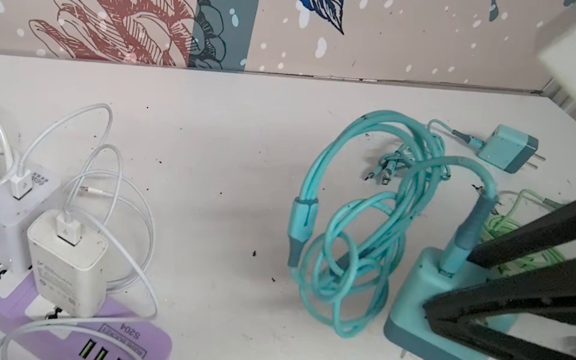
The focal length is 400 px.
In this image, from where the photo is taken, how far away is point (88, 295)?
219 mm

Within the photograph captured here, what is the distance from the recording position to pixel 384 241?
23.7 centimetres

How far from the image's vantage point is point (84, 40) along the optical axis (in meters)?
0.509

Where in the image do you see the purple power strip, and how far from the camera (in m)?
[94,351], 0.227 m

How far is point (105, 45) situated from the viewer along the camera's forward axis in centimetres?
52.5

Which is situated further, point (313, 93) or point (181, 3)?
point (313, 93)

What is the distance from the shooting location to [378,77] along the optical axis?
2.417 feet

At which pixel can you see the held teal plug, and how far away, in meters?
[418, 296], 0.208 meters

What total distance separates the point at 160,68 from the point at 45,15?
0.161m

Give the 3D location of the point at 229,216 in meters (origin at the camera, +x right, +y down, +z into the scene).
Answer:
(-0.058, 0.033, 0.390)

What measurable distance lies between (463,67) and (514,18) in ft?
0.280

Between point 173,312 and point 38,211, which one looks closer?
point 38,211

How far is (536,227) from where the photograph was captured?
20.5 cm

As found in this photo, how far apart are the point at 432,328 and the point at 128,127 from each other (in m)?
0.345

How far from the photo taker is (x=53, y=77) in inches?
17.31

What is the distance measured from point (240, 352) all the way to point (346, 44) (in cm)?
50.0

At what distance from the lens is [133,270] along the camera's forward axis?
1.013 ft

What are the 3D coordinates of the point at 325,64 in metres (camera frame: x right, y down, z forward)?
(0.048, -0.166, 0.682)

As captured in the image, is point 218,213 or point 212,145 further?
point 212,145
